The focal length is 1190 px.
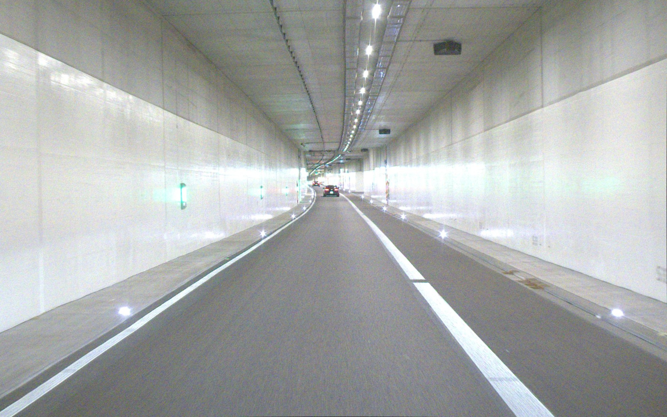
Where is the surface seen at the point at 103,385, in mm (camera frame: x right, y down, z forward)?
(-1764, 1395, 9209)

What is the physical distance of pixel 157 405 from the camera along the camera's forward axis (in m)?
8.45

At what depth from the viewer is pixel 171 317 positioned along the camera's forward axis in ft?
46.0

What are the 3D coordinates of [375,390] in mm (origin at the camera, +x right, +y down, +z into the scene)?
(336, 1413, 9088)

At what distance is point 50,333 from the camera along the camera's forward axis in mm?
12025

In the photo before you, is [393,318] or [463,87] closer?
[393,318]

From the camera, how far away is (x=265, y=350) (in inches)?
440

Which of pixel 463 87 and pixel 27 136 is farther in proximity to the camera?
pixel 463 87

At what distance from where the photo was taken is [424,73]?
36.5 meters

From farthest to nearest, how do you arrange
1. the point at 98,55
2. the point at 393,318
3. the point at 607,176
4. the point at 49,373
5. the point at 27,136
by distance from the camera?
the point at 607,176 → the point at 98,55 → the point at 393,318 → the point at 27,136 → the point at 49,373

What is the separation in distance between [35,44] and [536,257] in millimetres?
14381

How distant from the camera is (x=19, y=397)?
28.4 ft

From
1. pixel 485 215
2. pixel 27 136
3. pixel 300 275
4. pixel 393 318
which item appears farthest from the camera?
pixel 485 215

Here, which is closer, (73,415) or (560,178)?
(73,415)

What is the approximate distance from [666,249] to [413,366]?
20.2ft

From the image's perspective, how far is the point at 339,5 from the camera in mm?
22602

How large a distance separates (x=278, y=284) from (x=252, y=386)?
31.8ft

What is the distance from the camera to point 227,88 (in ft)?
110

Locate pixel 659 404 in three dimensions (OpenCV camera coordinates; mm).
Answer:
(2358, 1429, 8544)

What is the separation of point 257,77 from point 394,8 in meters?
14.2

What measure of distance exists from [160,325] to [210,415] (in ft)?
17.2

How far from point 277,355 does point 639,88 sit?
7854 millimetres

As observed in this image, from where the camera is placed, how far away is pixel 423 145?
6619 centimetres
